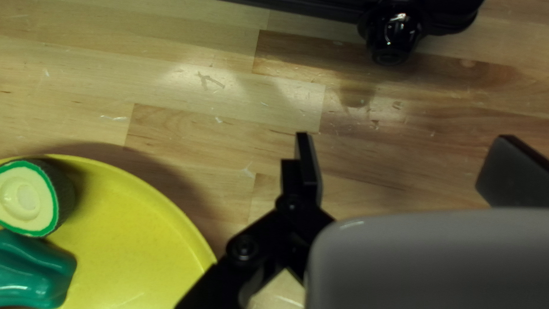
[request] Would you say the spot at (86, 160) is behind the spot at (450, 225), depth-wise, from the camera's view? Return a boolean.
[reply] true
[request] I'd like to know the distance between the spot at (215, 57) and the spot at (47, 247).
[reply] Around 0.169 metres.
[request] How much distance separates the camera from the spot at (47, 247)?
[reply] 0.195 metres or so.
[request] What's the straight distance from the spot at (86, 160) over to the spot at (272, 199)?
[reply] Approximately 0.119 metres.
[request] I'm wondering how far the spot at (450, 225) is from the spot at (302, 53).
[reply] Somewhere around 0.176 metres.
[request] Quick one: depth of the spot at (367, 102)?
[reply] 0.216 metres or so.
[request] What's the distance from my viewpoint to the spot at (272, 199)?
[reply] Approximately 0.206 metres.
